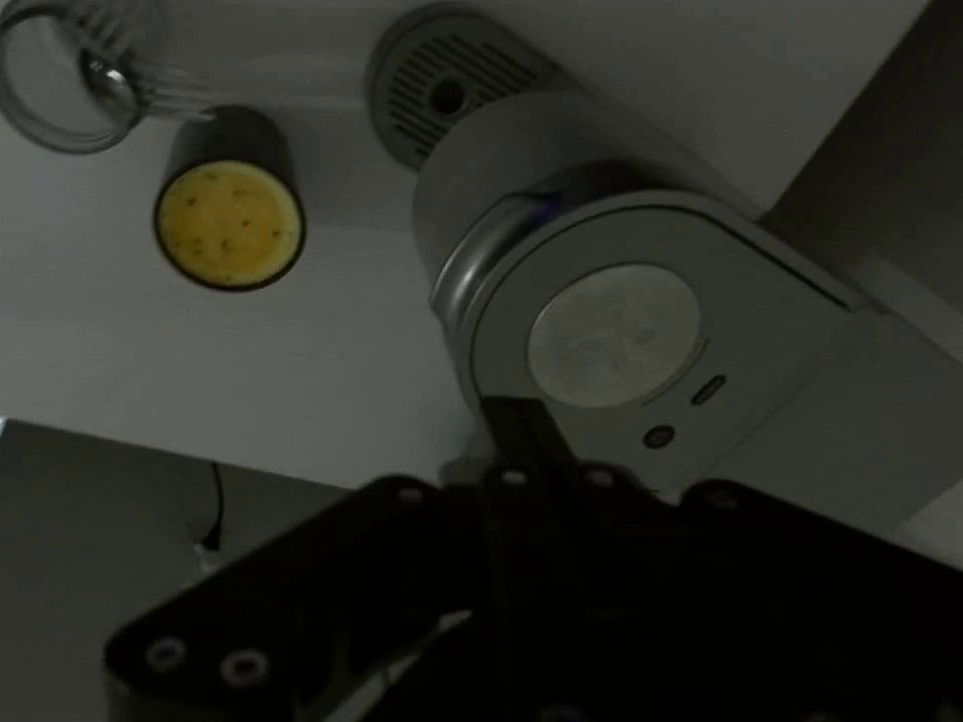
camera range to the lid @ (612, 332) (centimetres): 26.0
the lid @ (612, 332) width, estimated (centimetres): 6.3
